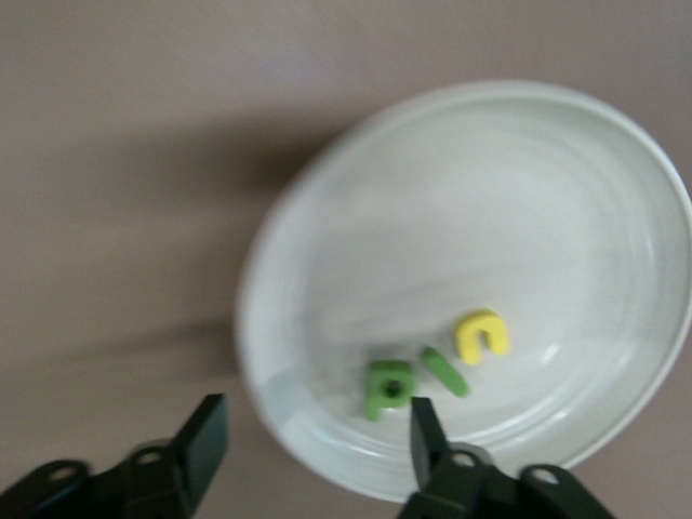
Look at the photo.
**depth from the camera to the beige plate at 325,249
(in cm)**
Roughly 18.0 cm.

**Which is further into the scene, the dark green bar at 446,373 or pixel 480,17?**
The dark green bar at 446,373.

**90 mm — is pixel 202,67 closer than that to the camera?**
No.

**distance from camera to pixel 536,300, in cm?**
Roughly 20.0 cm.

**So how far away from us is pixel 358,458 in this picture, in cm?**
Roughly 21.0 cm.

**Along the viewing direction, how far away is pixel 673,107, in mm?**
Roughly 178 mm.

